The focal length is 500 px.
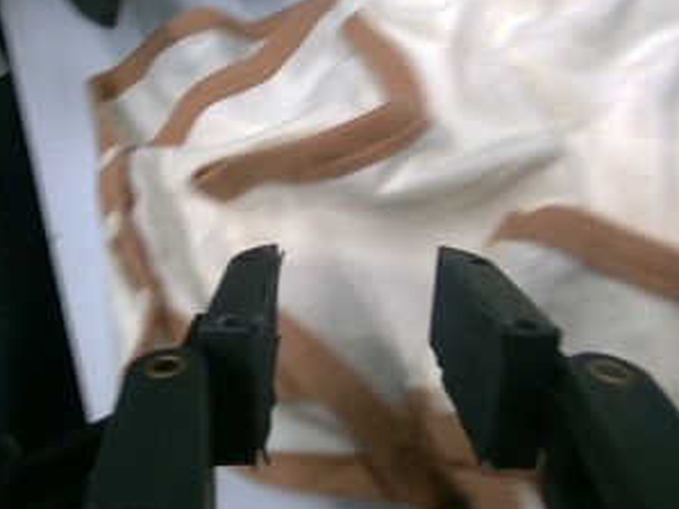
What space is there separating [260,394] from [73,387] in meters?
0.171

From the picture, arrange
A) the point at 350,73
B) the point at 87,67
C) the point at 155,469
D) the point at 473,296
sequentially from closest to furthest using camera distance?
the point at 155,469
the point at 473,296
the point at 350,73
the point at 87,67

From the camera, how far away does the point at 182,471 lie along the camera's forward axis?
4.9 centimetres

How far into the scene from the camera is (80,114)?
0.664 feet

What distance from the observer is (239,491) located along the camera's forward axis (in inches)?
5.30

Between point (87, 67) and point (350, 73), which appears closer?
point (350, 73)

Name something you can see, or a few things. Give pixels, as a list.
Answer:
- brown band (316,155)

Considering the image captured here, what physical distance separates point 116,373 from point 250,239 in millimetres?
60

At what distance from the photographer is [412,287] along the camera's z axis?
0.494ft

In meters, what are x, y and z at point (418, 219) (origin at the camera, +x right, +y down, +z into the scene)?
(0.025, -0.011, 0.156)

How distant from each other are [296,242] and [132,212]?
0.058m

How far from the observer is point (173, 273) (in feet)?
0.520

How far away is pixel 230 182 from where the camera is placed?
0.157 meters

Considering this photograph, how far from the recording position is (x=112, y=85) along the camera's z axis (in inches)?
7.74

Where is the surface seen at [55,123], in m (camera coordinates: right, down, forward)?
(-0.121, -0.056, 0.201)

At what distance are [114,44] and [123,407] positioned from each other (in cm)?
21.3

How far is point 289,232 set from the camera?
158mm

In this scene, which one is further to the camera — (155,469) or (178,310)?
(178,310)
